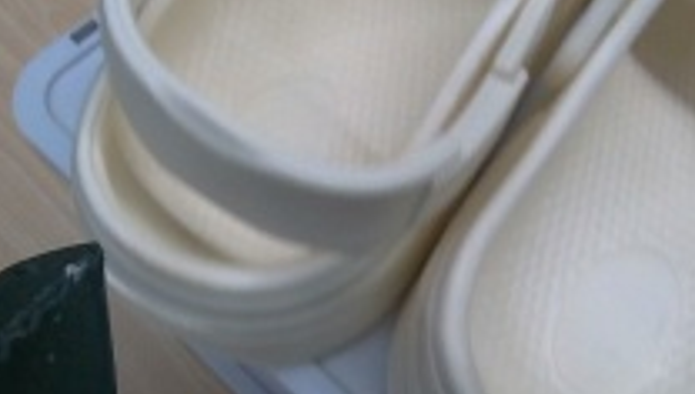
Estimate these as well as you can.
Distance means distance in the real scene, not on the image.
How far is point (282, 258) from point (532, 215)?
Answer: 2.3 in
Distance of point (596, 208) from the lens?
Answer: 6.8 in
Does point (532, 215) lie beyond 4 in of the camera? Write 1 for yes and 0 for no.
Answer: 1
Is point (108, 155) located more distant from the camera compared to point (492, 125)? Write 1 for yes and 0 for no.
Answer: 1
